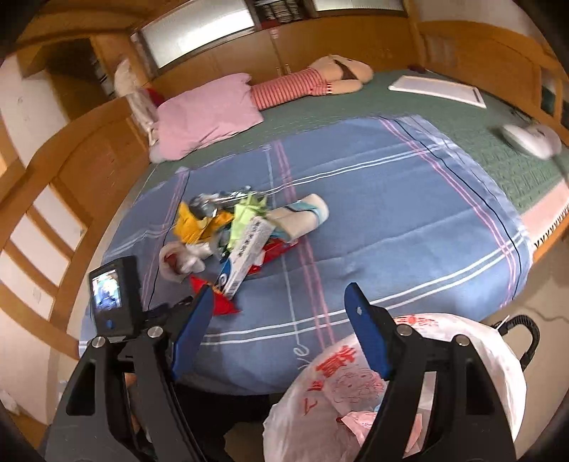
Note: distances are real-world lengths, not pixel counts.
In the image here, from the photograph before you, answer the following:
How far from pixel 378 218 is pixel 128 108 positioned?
4.156ft

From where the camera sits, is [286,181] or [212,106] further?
[212,106]

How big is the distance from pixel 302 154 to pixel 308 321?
0.433 m

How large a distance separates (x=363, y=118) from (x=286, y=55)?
3.037 feet

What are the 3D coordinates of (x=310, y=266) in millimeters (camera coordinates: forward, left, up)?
(327, -44, -54)

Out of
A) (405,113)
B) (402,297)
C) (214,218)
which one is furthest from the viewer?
(405,113)

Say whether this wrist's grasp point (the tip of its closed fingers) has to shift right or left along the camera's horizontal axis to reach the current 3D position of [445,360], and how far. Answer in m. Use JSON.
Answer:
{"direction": "right", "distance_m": 0.062}

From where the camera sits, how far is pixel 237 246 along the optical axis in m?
0.327

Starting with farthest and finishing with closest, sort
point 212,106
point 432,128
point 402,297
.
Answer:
1. point 212,106
2. point 432,128
3. point 402,297

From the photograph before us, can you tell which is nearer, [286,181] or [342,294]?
[342,294]

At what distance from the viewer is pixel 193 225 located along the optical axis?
329 millimetres

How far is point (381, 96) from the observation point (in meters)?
0.751

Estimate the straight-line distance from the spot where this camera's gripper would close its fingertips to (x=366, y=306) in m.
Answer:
0.055

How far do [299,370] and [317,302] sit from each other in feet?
0.315

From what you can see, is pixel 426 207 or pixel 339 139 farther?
pixel 339 139

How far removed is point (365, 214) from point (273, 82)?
974mm

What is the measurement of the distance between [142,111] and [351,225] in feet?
4.141

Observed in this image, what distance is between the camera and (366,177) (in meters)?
0.423

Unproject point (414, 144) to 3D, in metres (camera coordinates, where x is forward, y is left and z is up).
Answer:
(0.450, -0.338, 0.219)

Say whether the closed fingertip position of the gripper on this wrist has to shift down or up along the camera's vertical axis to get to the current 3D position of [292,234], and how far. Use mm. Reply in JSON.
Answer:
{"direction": "up", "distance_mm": 31}

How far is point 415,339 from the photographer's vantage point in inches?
2.56

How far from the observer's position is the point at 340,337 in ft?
0.801

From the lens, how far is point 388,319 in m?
0.080

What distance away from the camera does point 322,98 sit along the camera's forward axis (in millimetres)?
900

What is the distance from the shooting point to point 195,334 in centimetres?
8.4

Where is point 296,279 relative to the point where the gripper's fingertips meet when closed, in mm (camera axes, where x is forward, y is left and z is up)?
(189, -20, -35)

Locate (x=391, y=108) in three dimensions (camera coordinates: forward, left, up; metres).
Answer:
(0.645, -0.407, 0.455)
